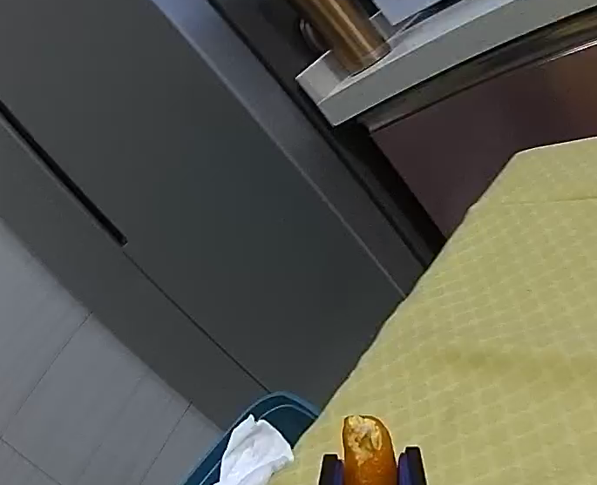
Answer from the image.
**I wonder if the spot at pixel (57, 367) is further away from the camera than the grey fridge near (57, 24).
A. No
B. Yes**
B.

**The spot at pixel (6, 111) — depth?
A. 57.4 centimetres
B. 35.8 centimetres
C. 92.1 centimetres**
C.

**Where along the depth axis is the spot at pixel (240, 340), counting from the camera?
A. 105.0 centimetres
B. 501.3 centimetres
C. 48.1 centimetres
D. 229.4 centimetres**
A.

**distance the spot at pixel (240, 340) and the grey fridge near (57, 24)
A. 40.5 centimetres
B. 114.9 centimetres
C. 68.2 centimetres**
C.

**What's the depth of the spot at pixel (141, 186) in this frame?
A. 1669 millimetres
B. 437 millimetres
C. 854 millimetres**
C.

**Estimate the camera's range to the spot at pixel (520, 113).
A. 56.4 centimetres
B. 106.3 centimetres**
A.

